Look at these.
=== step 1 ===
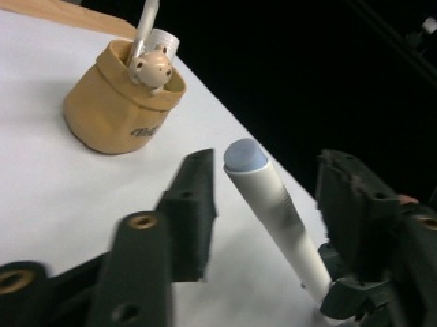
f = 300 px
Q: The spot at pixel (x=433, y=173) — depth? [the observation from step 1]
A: About 36in.
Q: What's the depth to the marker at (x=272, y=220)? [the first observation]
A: About 4in.
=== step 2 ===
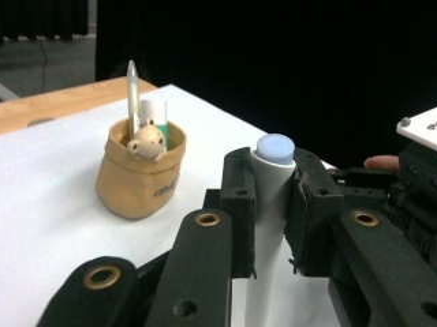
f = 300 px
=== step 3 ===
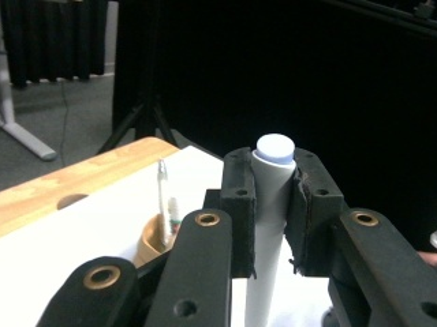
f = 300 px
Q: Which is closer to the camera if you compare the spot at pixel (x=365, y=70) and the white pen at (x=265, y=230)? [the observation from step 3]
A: The white pen at (x=265, y=230).
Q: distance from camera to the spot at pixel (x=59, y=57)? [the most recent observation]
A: About 83in.
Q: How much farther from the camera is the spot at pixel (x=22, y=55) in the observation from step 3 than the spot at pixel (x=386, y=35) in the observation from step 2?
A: 40in.
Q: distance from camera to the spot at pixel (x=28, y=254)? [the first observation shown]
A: About 7in.
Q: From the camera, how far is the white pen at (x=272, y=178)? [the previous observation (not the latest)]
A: About 4in.
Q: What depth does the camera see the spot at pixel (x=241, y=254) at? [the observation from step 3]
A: About 3in.
